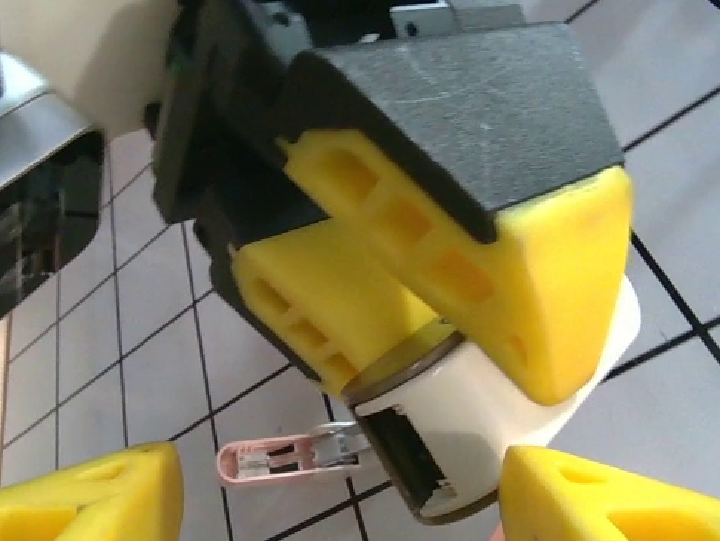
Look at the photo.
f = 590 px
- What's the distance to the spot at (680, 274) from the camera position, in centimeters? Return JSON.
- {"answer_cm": 27.9}
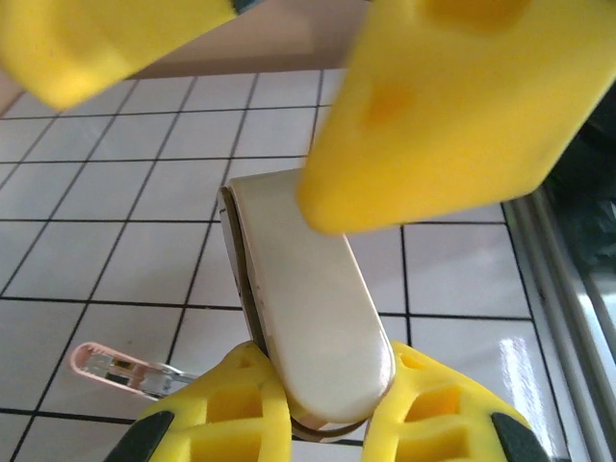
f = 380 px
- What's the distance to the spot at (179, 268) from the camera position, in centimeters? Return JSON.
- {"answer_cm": 37.8}
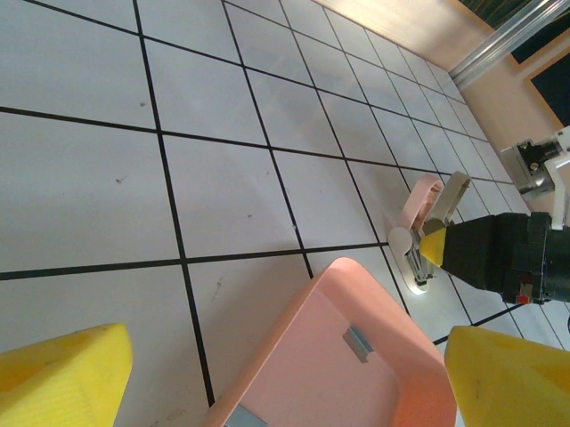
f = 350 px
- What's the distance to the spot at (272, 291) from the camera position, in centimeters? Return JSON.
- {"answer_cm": 24.8}
